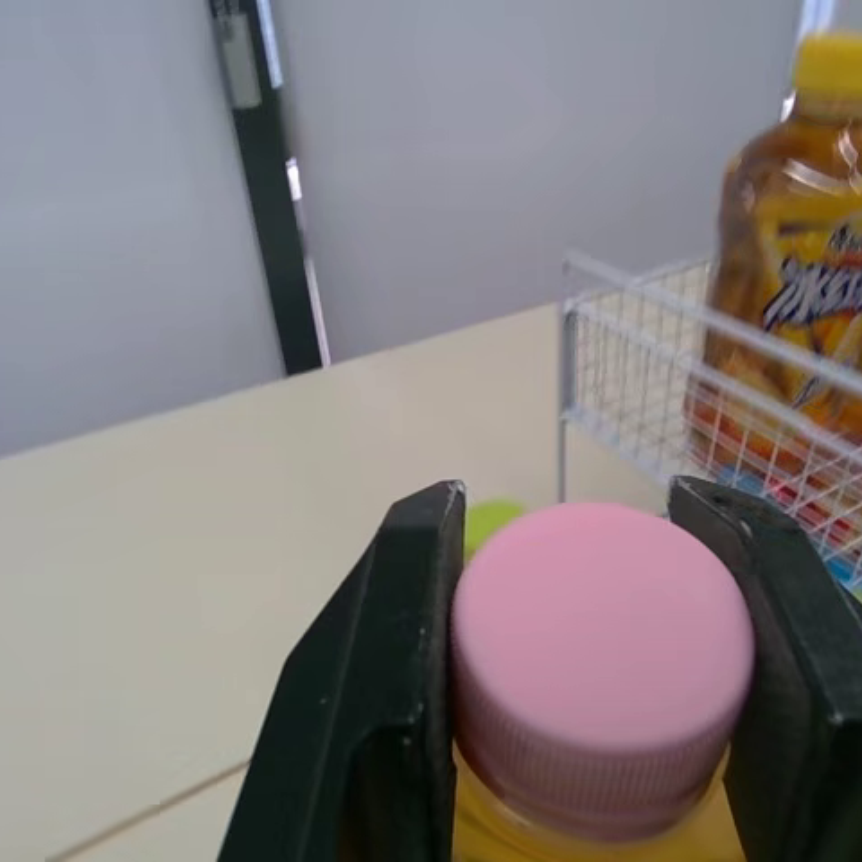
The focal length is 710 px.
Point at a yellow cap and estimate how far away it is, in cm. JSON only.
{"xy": [837, 61], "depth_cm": 18.5}
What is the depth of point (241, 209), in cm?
73.6
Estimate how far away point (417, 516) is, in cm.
8.0
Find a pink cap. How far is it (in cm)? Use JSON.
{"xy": [602, 629], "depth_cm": 7.0}
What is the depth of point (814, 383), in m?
0.226
